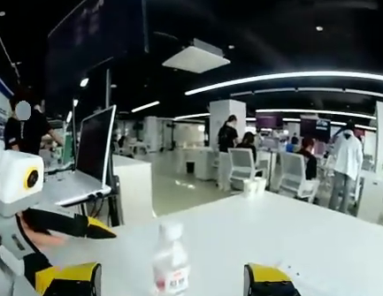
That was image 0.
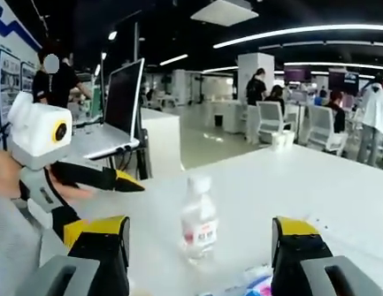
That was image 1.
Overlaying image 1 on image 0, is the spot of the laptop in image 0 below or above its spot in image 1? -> below
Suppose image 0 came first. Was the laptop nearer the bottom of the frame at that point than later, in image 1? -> yes
